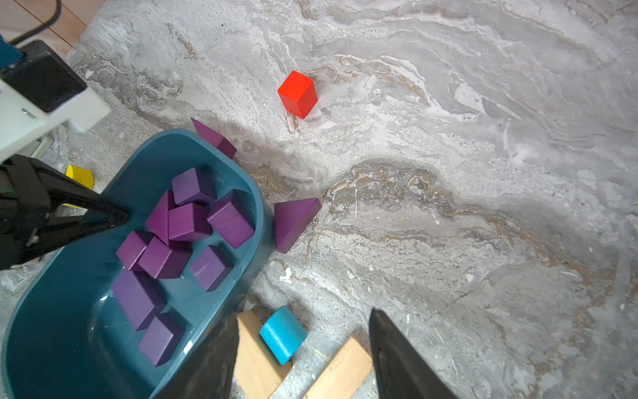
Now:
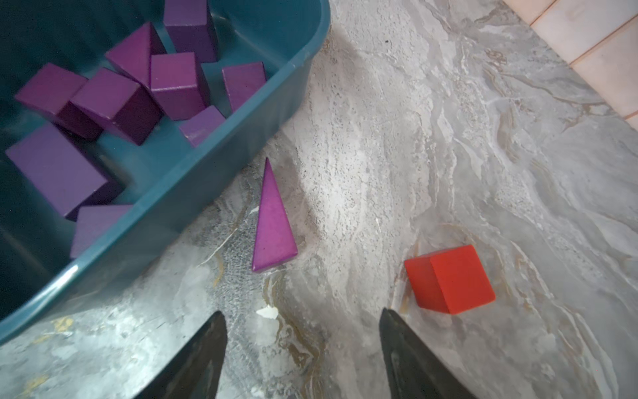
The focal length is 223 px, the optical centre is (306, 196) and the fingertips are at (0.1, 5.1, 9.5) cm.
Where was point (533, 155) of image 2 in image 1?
[326, 6]
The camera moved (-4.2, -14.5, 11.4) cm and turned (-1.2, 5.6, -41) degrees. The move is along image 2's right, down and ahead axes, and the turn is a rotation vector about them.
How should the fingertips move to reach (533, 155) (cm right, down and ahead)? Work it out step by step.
Match in image 1: (326, 6)
Lens distortion: small, but non-square pixels can throw off triangulation
Depth by eye: about 19.0 cm
Right of the camera: about 19.5 cm
Down from the camera: about -3.3 cm
From the fingertips = (right, down, depth) - fingertips = (19.5, -3.3, 19.0) - (0.1, 5.1, 9.5) = (19.4, -8.4, 9.5) cm
Between the fingers? no
